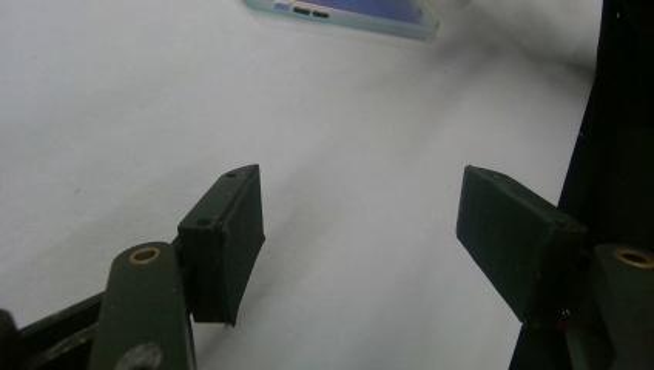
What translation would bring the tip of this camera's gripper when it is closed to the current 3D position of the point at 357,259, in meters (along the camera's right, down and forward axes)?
(0.004, 0.032, 0.042)

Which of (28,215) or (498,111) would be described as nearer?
(28,215)

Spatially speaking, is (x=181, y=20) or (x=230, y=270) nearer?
(x=230, y=270)

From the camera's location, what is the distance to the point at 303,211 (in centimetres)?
15.5

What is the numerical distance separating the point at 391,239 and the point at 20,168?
6.05 inches

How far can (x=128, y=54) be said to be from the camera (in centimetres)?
15.8

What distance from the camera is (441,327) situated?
0.506 ft

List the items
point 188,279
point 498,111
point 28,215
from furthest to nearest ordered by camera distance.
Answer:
1. point 498,111
2. point 28,215
3. point 188,279

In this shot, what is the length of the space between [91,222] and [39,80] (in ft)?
0.223

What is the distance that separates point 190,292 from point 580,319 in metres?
0.081

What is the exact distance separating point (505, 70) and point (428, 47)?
76mm

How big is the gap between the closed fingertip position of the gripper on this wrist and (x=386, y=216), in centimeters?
6.4

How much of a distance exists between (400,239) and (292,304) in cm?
6.3

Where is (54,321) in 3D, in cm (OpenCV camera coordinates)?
(-4.7, 2.3, 5.7)

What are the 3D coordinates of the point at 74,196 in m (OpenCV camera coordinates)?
(-0.094, 0.004, 0.124)

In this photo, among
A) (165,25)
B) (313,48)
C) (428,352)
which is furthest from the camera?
(313,48)

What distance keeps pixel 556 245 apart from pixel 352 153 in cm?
11.9

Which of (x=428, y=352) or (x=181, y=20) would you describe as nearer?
(x=428, y=352)

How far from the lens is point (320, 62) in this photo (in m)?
0.202

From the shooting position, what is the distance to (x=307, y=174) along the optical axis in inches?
6.48

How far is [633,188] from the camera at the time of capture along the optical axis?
9.91 inches

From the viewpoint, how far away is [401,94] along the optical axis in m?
0.216

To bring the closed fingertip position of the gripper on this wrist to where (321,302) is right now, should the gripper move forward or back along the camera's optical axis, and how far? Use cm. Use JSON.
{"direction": "forward", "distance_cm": 2.8}

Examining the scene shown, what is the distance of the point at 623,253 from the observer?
67mm

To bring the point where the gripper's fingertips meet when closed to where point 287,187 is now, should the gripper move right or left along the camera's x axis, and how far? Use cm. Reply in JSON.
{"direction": "left", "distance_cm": 2.8}

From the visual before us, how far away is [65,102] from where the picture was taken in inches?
5.44

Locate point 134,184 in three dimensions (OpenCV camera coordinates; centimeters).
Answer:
(-7.7, 0.0, 13.4)
